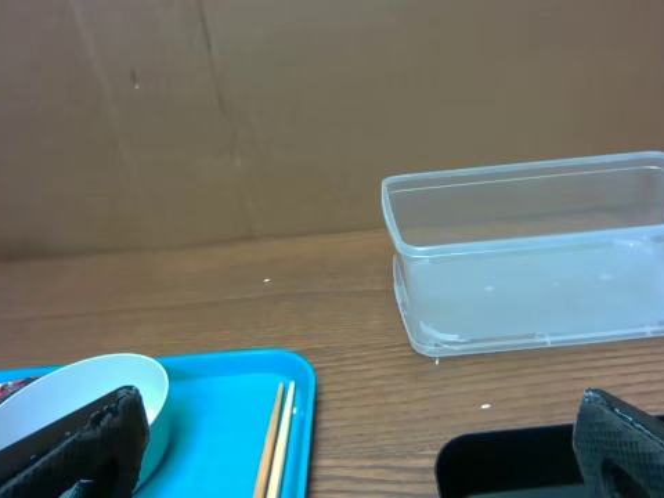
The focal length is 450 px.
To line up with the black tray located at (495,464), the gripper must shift right.
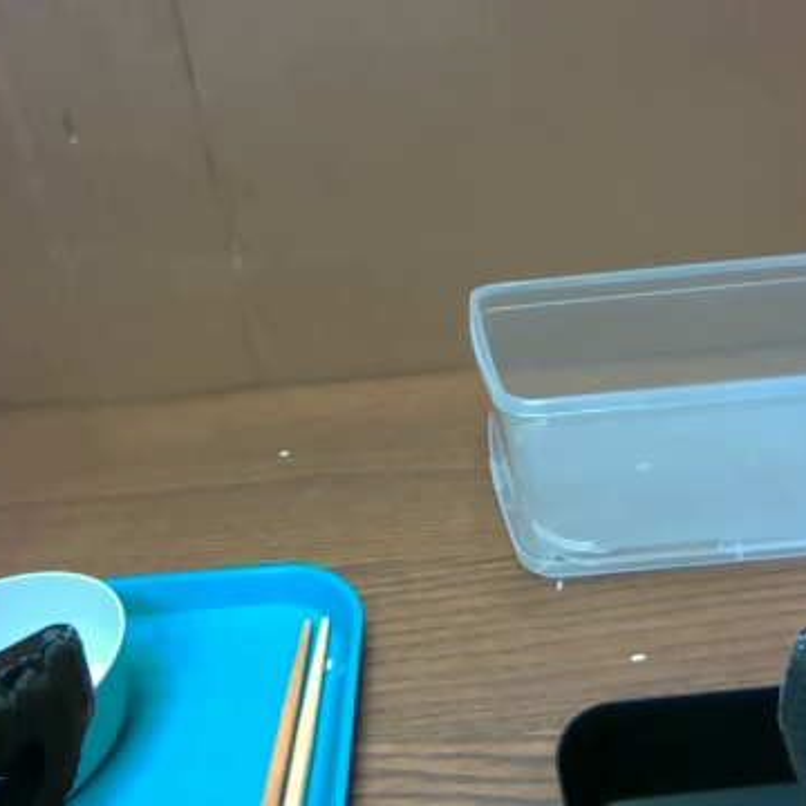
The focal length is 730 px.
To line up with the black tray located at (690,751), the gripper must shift right.
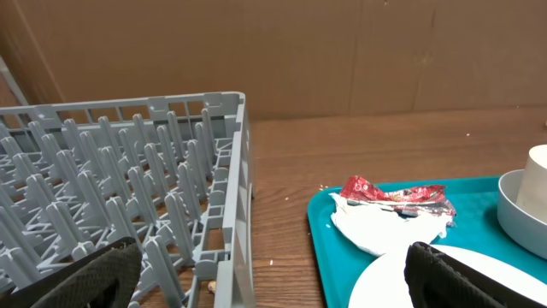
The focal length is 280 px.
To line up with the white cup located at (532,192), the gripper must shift right.
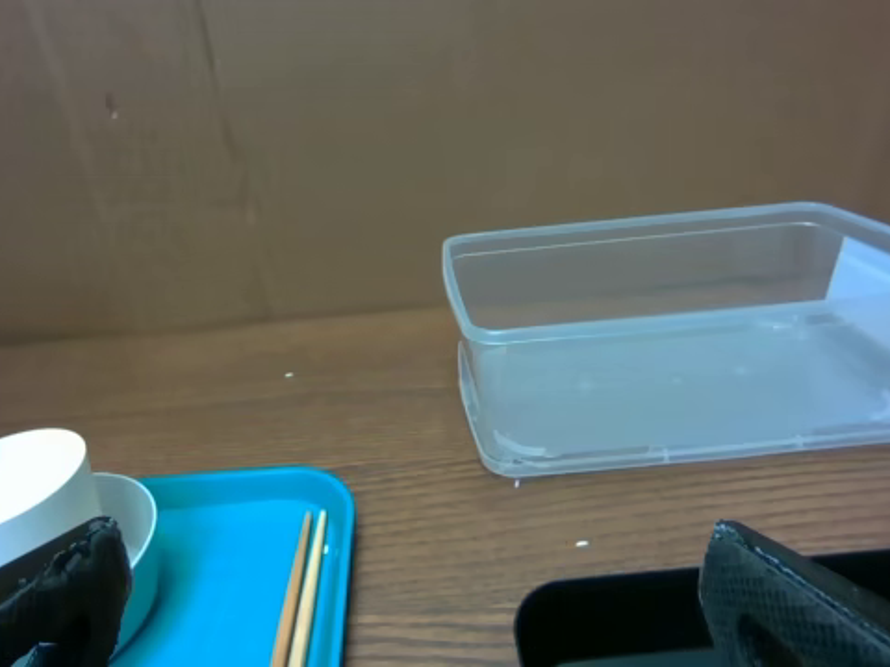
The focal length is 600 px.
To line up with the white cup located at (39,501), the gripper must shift left.
